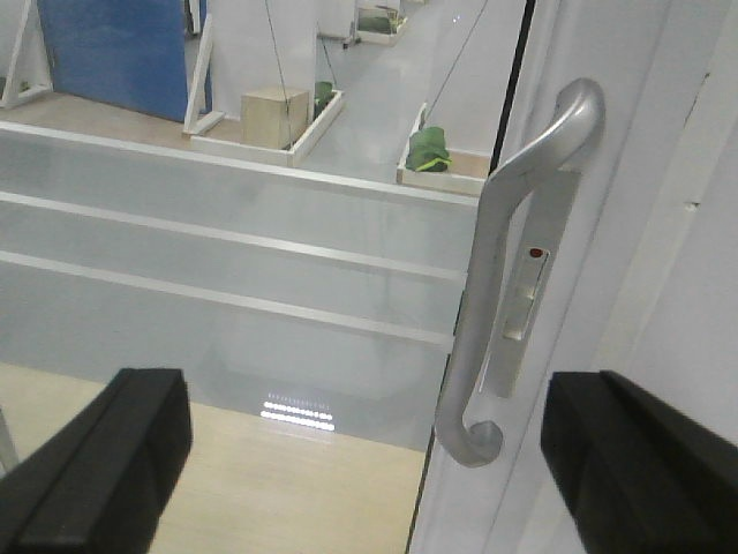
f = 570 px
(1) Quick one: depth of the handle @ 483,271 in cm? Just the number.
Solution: 38.9
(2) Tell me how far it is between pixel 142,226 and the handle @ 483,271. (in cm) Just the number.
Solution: 29.0
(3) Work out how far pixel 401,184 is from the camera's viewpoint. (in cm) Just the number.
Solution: 43.6
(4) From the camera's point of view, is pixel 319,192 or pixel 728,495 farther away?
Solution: pixel 319,192
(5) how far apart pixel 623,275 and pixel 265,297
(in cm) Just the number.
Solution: 28.8
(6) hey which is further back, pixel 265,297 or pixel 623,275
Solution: pixel 265,297
